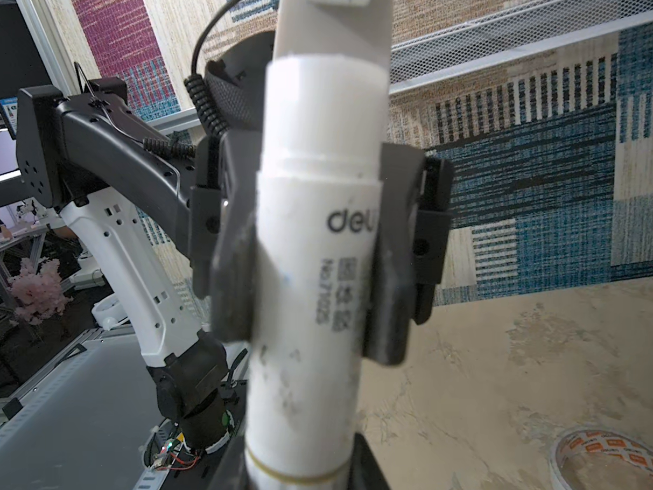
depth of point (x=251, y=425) I'd say 3.0 in.
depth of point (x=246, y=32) I'd say 23.2 in.
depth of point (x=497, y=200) I'd say 25.2 in.
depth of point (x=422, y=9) I'd say 21.8 in.
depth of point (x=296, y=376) I'd say 2.7 in.
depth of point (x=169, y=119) I'd say 25.3 in.
